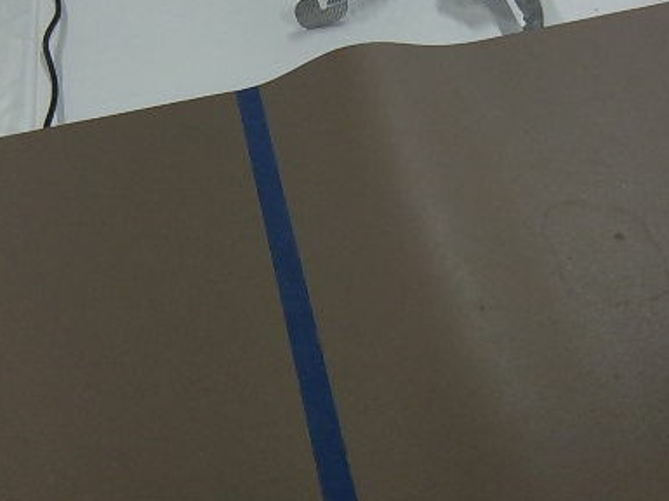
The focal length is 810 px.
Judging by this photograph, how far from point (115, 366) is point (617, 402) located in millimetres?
168

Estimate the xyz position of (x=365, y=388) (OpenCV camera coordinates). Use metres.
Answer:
(0.010, 0.046, 0.267)

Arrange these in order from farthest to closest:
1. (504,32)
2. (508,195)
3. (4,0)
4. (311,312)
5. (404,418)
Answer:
(4,0), (504,32), (508,195), (311,312), (404,418)

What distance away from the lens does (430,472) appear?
249 millimetres

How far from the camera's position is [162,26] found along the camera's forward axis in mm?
546

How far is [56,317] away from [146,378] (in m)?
0.044

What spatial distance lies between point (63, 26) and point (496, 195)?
14.43 inches

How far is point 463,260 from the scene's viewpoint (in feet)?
0.960

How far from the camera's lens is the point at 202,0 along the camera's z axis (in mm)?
558

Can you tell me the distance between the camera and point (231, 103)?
34.8 centimetres

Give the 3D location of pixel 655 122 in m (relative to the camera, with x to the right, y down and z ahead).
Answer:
(0.131, -0.052, 0.323)

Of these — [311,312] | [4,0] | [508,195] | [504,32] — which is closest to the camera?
[311,312]

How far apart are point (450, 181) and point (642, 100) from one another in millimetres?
92

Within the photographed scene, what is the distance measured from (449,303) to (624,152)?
3.94 inches

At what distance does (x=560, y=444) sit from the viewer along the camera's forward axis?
0.250 meters

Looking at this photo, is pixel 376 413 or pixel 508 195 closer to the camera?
pixel 376 413

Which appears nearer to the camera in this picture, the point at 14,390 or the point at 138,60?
the point at 14,390

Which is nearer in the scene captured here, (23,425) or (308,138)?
(23,425)

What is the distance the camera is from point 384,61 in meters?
0.348

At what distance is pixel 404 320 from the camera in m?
0.280

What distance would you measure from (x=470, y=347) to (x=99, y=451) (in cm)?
12.6

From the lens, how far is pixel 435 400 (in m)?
0.262

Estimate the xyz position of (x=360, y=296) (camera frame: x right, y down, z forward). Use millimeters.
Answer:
(9, 16, 287)
